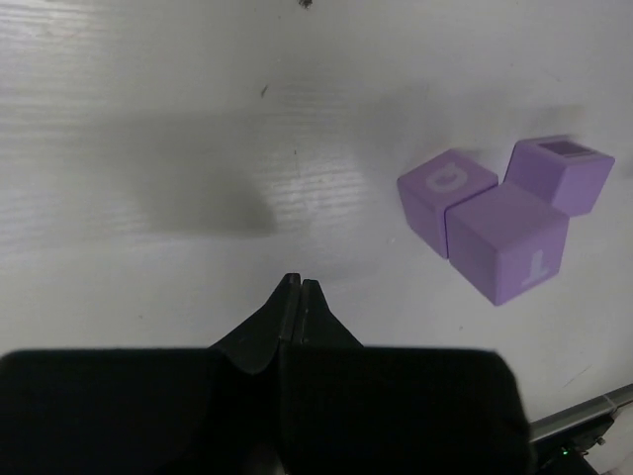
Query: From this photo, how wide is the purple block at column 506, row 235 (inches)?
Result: 1.7 in.
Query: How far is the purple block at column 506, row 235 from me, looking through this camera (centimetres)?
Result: 13.1 cm.
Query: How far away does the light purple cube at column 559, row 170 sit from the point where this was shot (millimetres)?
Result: 165 mm.
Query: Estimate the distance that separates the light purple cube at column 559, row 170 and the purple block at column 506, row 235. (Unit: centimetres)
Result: 5.9 cm.
